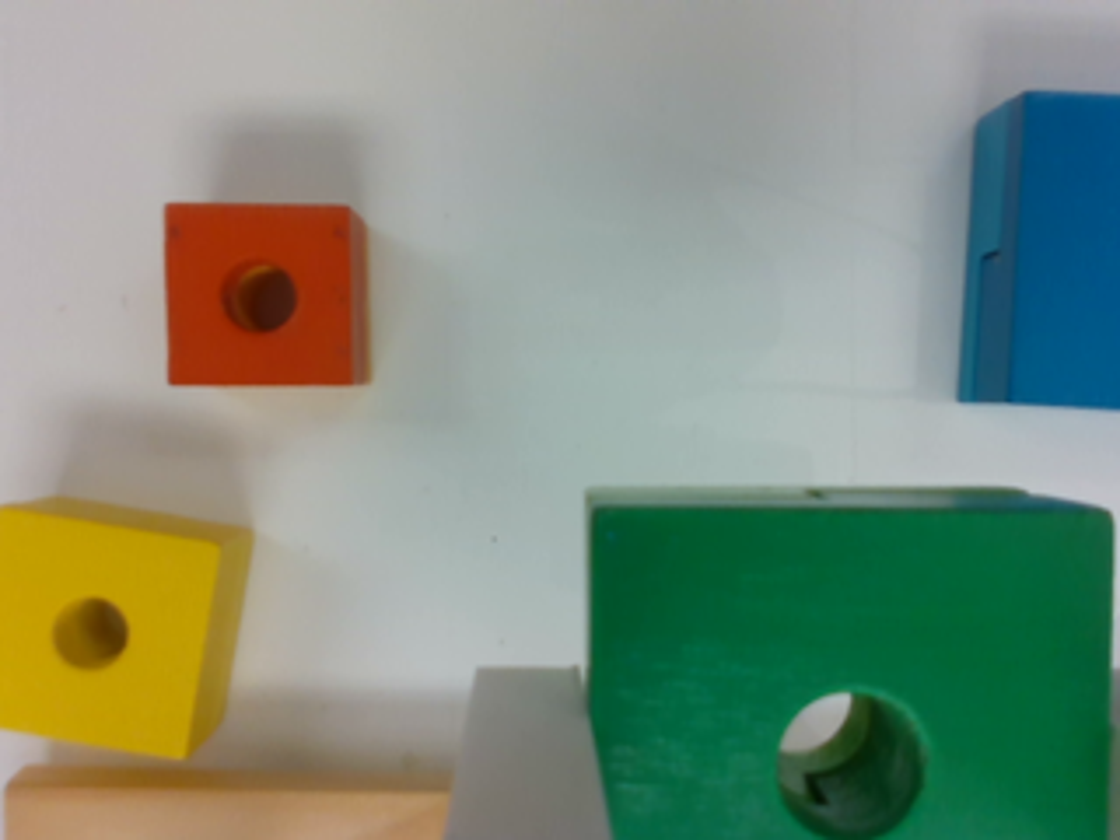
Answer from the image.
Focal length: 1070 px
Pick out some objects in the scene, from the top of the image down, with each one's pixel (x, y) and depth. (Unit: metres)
1. red wooden block: [257, 295], 0.254 m
2. blue wooden block: [1041, 323], 0.245 m
3. yellow wooden block: [117, 624], 0.259 m
4. natural wood block: [43, 803], 0.248 m

